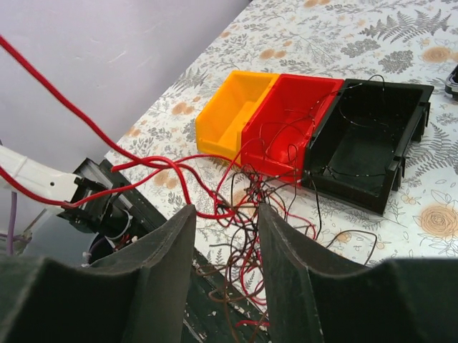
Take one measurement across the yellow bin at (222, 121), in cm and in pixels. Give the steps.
Real span ≈ 18.1 cm
Edge pixels: (207, 153), (250, 72)
Apparent span = √((250 - 207)² + (153 - 72)²) = 92 px
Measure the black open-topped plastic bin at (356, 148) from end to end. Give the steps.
Real span ≈ 18.0 cm
Edge pixels: (339, 199), (390, 83)
Apparent span = √((390 - 339)² + (199 - 83)²) = 127 px
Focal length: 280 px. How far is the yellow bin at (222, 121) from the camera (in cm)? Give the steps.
Depth = focal length × real span / apparent span = 280 × 18.1 / 92 = 55.1 cm
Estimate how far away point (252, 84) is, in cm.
56.9
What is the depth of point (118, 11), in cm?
71.5
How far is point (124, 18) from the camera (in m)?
0.73
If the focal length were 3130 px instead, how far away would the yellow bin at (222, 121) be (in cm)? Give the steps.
Depth = focal length × real span / apparent span = 3130 × 18.1 / 92 = 615.8 cm
